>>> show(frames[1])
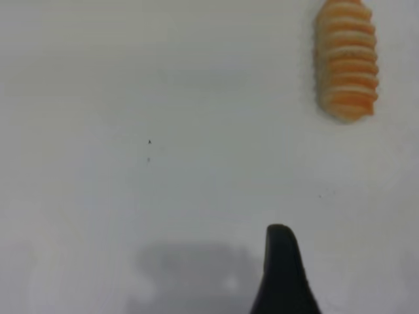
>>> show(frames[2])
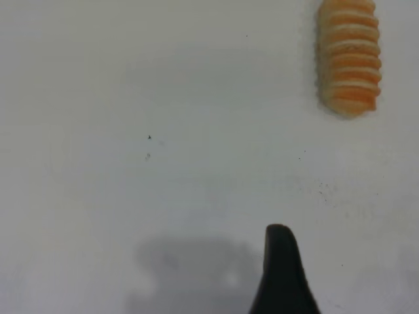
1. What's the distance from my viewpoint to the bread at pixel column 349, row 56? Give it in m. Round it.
0.42 m.
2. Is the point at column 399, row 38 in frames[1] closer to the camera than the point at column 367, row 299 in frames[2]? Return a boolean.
False
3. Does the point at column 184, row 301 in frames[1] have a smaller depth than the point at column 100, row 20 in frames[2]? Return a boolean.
True
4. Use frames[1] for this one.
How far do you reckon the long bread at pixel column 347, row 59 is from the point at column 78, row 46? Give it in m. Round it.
0.30 m.
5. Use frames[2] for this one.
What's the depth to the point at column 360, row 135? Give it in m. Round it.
0.44 m.
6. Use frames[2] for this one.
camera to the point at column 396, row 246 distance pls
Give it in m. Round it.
0.42 m.
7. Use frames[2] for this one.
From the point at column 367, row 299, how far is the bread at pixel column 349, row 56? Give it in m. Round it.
0.25 m.
